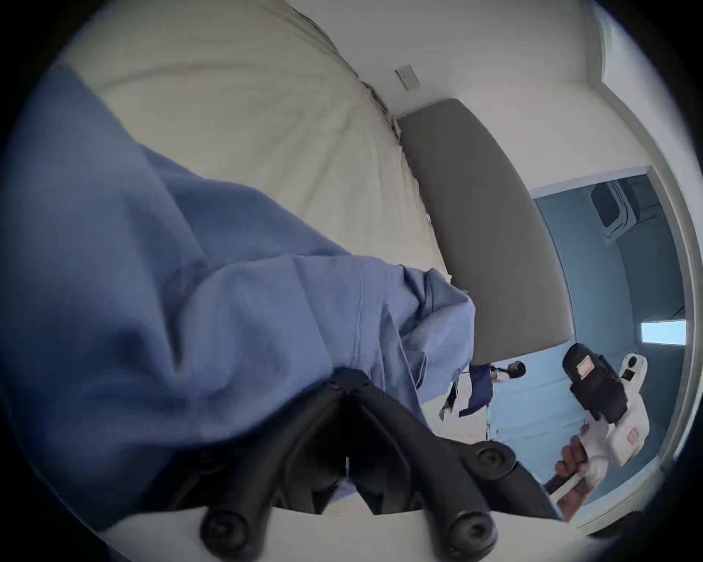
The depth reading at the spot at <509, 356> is 601 mm.
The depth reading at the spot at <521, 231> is 642 mm.
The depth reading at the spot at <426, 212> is 882 mm.
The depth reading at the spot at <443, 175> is 874 mm.
